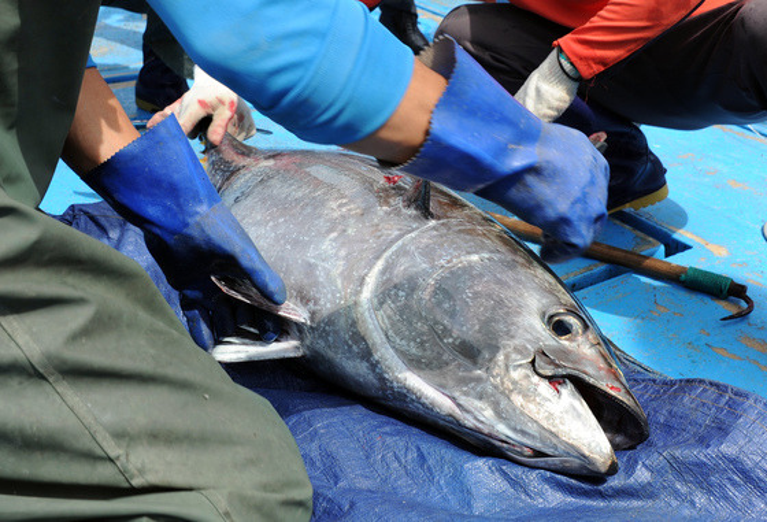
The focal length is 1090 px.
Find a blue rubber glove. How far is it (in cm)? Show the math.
Pixel: (185, 226)
Edge pixels: (130, 144), (265, 339)
Size in pixels = √((265 - 130)² + (339 - 144)²) = 237 px
Real size ≈ 28.4 cm
Depth = focal length · real size / size in pixels = 1090 · 28.4 / 237 = 130.6 cm
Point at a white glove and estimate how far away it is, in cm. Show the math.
Pixel: (212, 107)
Edge pixels: (156, 113), (252, 119)
Size in pixels = √((252 - 156)² + (119 - 113)²) = 96 px
Real size ≈ 14.4 cm
Depth = focal length · real size / size in pixels = 1090 · 14.4 / 96 = 163.5 cm
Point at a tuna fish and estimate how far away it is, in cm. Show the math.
Pixel: (426, 310)
Edge pixels: (208, 162), (632, 445)
Size in pixels = √((632 - 208)² + (445 - 162)²) = 510 px
Real size ≈ 61.2 cm
Depth = focal length · real size / size in pixels = 1090 · 61.2 / 510 = 130.8 cm
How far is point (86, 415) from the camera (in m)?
0.97
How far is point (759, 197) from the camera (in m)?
2.13
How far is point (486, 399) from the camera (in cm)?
124.0
